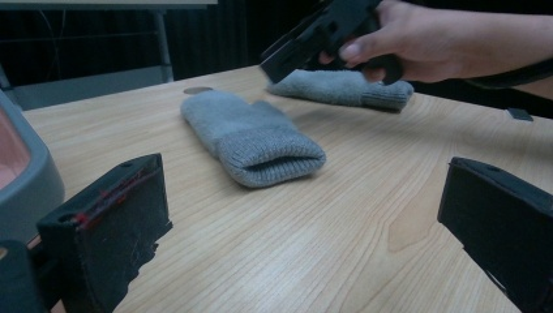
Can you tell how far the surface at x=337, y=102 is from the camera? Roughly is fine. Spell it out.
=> Forty-two centimetres.
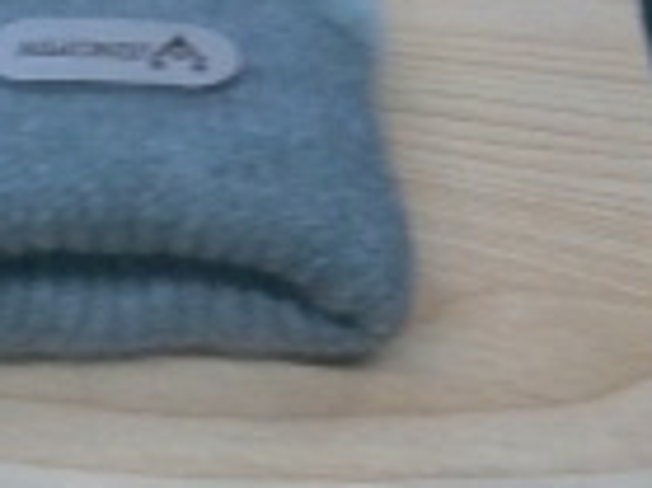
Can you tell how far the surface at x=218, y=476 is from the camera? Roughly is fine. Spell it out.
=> Fourteen centimetres.
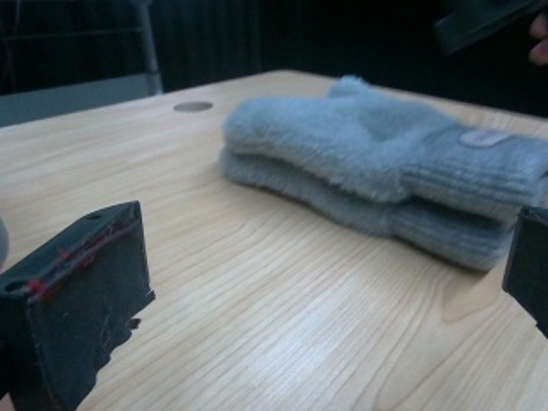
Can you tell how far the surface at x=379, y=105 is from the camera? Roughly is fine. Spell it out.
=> Twenty-three centimetres.
